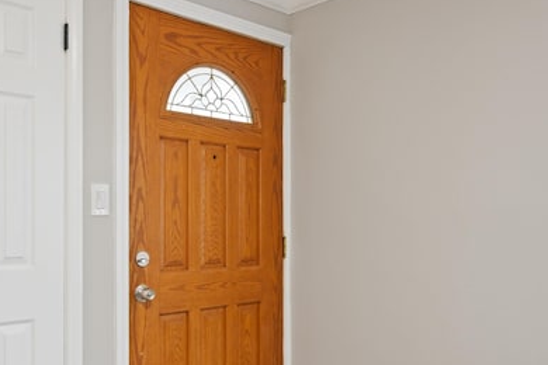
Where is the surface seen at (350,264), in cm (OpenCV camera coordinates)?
(37, 40, 267)

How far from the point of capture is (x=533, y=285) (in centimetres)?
211

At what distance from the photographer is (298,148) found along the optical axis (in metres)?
2.93

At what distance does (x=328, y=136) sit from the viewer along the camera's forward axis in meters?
2.80

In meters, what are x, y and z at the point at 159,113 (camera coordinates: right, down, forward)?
(-0.51, -0.30, 2.39)

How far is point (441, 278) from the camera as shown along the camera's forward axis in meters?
2.36

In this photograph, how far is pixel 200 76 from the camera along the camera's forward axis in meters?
2.60

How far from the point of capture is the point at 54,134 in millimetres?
2012

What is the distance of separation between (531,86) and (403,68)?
1.83 feet

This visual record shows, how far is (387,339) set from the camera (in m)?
2.50

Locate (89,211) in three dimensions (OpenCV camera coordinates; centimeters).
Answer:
(-73, 11, 210)

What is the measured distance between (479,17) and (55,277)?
6.46 feet

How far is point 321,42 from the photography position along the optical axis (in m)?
2.87

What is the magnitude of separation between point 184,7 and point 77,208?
104 centimetres

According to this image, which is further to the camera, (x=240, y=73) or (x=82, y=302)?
(x=240, y=73)

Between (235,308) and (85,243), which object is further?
(235,308)

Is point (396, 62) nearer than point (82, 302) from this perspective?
No

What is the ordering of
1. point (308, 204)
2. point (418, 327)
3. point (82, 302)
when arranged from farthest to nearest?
point (308, 204)
point (418, 327)
point (82, 302)

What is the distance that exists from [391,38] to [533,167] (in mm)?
868

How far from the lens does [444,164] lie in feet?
7.81

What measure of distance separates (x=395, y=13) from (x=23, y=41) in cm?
161

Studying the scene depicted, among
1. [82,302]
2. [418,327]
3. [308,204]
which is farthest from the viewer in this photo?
[308,204]

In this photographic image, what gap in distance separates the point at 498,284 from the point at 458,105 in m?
0.74
